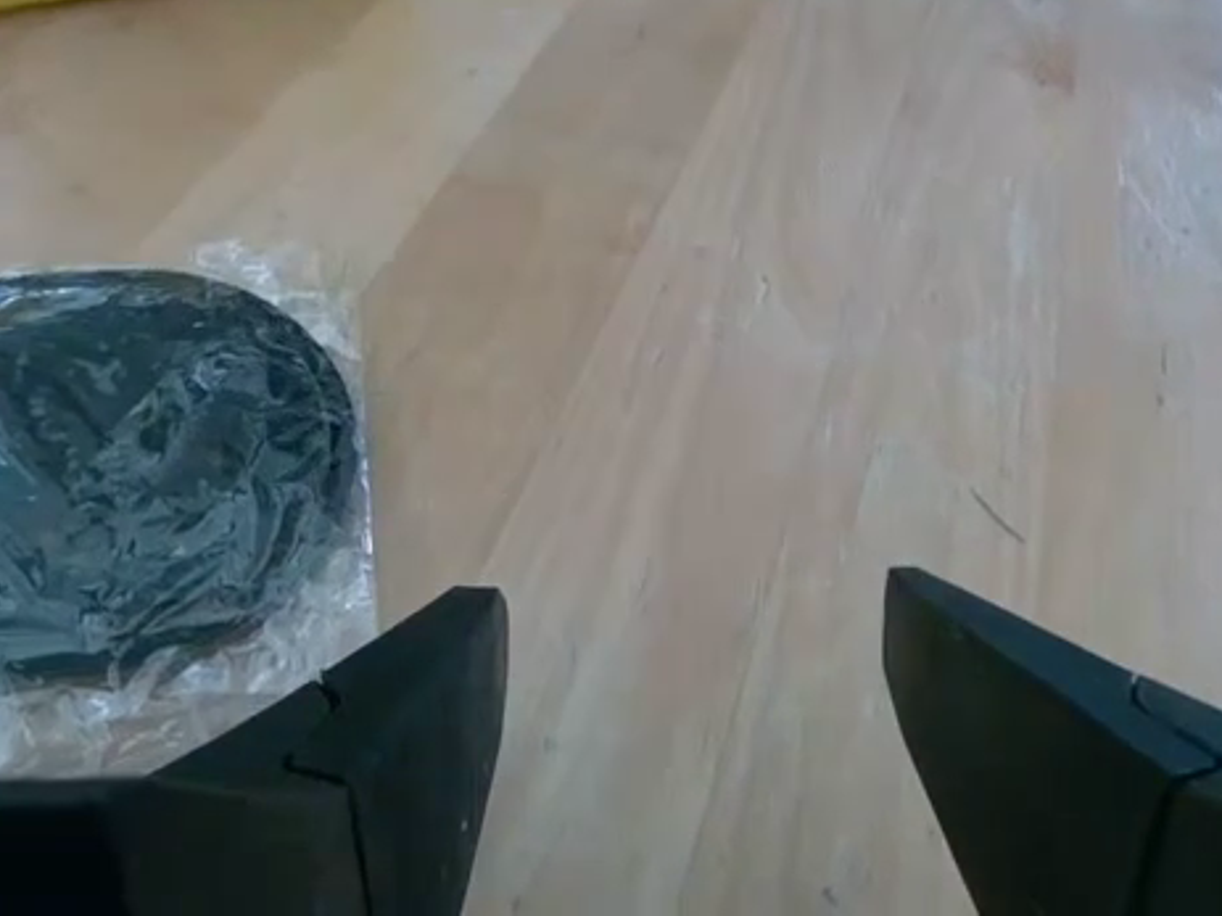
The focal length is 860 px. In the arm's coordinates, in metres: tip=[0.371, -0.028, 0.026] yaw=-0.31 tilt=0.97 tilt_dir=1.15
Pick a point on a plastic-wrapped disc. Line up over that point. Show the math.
Plastic-wrapped disc: pixel (38, 481)
Where the gripper would land: (639, 693)
Error right in the image ≈ -0.099 m
Error up in the image ≈ 0.027 m
Image right, in the arm's axes = (cos(yaw), sin(yaw)) = (cos(-0.31), sin(-0.31)) = (0.952, -0.305)
Image up, in the arm's axes = (-sin(yaw), cos(yaw)) = (0.305, 0.952)
Move = error right × image right + error up × image up = -0.099 × (0.952, -0.305) + 0.027 × (0.305, 0.952) = (-0.086, 0.056) m
Target = tip + move = (0.371, -0.028) + (-0.086, 0.056) = (0.285, 0.028) m
Length of the move = √((-0.086)² + 0.056²) = 0.103 m
Lined up before moving (within 0.02 m)? 0.103 ≥ 0.02, so no
